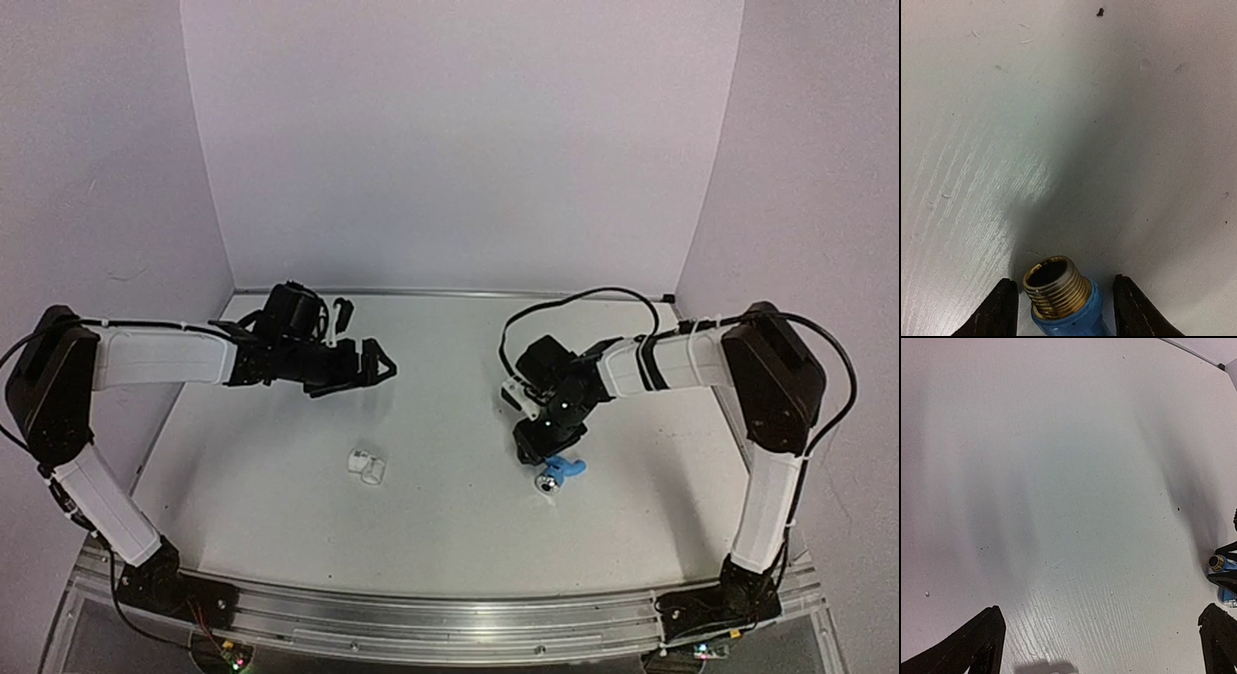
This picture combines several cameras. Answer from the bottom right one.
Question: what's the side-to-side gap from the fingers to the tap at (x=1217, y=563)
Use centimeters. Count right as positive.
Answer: +16.6

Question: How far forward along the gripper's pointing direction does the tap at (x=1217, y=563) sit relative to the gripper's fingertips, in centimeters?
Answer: 18.8

